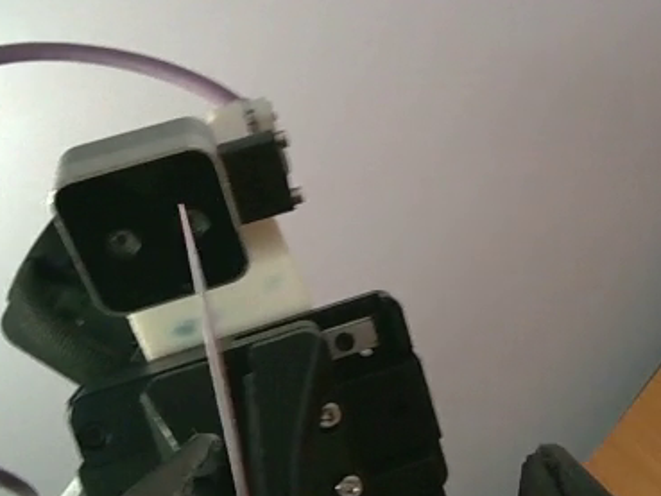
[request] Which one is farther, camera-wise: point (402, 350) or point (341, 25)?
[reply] Point (341, 25)
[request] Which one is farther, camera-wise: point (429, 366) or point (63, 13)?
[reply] Point (429, 366)
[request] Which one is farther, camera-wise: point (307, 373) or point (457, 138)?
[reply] Point (457, 138)
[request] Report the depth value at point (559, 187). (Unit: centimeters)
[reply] 67.5cm
